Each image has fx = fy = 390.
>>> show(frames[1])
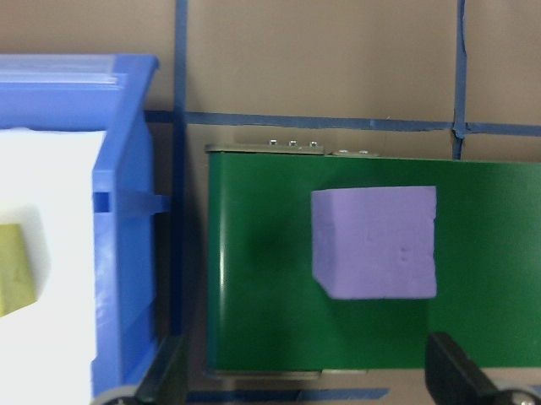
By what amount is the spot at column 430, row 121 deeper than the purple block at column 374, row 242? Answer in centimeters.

Approx. 11.5 cm.

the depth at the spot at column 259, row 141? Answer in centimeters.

Approx. 33.3 cm.

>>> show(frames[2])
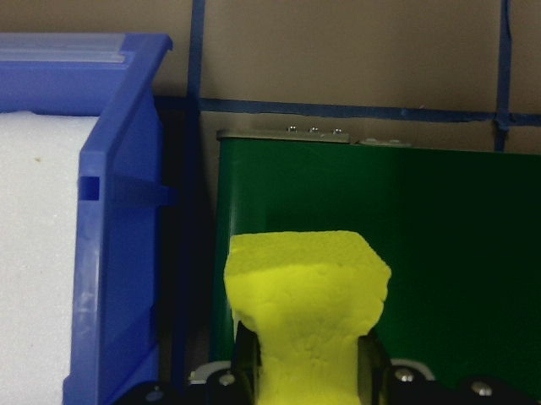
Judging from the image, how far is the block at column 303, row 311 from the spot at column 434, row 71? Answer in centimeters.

Approx. 24.6 cm.

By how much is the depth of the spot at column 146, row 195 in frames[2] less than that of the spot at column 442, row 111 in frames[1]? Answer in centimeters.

10.9 cm.

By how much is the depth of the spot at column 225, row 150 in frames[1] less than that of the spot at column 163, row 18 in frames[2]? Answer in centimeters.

4.5 cm.

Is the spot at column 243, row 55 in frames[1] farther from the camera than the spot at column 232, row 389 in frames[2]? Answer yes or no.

Yes.

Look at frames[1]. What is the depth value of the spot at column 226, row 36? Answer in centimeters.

Approx. 33.0 cm.

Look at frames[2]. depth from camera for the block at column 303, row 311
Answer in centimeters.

Approx. 14.2 cm.

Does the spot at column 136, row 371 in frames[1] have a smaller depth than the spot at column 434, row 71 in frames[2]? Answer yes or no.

Yes.

